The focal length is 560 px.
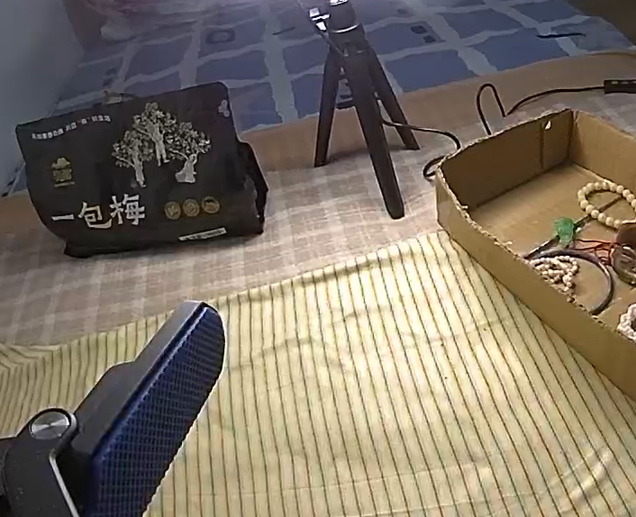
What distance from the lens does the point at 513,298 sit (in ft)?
1.332

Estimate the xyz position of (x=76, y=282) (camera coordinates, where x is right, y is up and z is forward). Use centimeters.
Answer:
(-24.5, -3.3, 52.3)

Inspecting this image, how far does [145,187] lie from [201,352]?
16.55 inches

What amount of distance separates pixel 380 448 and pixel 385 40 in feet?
2.319

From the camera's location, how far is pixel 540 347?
36.8 centimetres

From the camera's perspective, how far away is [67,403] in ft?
1.366

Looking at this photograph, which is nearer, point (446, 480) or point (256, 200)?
point (446, 480)

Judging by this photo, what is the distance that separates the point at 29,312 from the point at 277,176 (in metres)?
0.305

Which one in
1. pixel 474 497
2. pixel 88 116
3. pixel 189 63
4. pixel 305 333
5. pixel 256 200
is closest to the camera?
pixel 474 497

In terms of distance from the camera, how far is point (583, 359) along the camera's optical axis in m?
0.350

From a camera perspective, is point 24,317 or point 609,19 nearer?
point 24,317

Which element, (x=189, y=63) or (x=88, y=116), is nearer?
(x=88, y=116)

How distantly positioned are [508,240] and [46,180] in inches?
17.38

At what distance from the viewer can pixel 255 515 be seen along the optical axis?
329 millimetres

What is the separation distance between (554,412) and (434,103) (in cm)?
43.3

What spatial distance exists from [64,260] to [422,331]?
382 mm

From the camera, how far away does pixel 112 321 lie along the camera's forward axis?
478 mm

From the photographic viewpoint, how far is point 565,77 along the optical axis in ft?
2.097

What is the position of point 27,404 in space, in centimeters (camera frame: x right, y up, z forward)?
(-25.2, -13.3, 41.8)

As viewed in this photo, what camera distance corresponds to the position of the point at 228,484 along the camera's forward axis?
349 millimetres

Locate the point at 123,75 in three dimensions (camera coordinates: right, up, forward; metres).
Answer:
(-0.382, 0.324, 0.973)

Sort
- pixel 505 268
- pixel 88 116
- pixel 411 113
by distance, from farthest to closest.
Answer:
pixel 411 113 > pixel 88 116 > pixel 505 268

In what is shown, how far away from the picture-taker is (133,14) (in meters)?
1.091
